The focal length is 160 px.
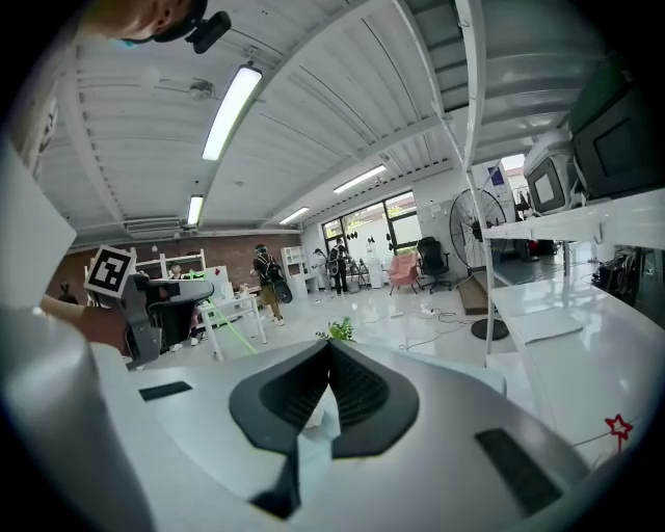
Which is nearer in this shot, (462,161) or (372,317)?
(462,161)

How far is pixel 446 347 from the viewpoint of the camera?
1261 millimetres

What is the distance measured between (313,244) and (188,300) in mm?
5455

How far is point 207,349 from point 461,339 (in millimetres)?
3664

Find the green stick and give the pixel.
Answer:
(231, 326)

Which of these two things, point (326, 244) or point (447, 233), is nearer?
point (447, 233)

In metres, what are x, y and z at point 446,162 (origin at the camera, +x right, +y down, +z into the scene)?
(2.710, -2.408, 2.878)

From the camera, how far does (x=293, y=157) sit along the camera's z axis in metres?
2.33

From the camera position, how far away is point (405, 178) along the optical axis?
11.679 feet

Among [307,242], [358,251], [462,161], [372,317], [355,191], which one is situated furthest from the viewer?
[307,242]

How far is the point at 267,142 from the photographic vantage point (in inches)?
72.37

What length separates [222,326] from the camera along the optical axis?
3.15m

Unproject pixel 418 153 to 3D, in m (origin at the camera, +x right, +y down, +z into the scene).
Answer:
(1.783, -2.298, 2.639)

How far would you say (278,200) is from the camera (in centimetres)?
384.0

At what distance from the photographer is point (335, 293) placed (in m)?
4.72

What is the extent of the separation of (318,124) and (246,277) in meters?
4.33

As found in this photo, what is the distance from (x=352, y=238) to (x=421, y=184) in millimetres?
2530

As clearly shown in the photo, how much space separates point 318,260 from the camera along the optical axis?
554.4 centimetres
